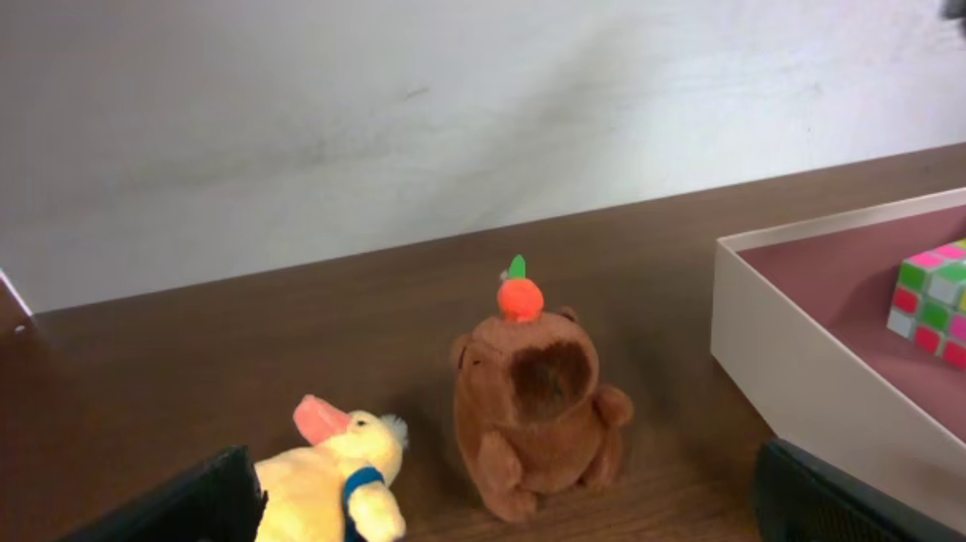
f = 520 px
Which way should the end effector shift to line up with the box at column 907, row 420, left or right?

right

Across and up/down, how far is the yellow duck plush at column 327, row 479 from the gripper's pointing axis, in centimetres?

9.3 cm left; 13.0 cm down

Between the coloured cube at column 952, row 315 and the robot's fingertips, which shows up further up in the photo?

the coloured cube at column 952, row 315

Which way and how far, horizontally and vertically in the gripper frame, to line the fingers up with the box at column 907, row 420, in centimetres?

15.7 cm right; 6.3 cm down

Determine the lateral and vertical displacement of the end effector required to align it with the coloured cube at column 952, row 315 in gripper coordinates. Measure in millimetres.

272 mm right; 81 mm down

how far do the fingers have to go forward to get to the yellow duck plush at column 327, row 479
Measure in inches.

roughly 4.8 in

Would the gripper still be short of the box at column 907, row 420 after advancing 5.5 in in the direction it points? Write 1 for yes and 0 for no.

0

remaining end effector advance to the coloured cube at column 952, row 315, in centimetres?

roughly 20.5 cm

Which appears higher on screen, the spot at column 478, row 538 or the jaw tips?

the jaw tips

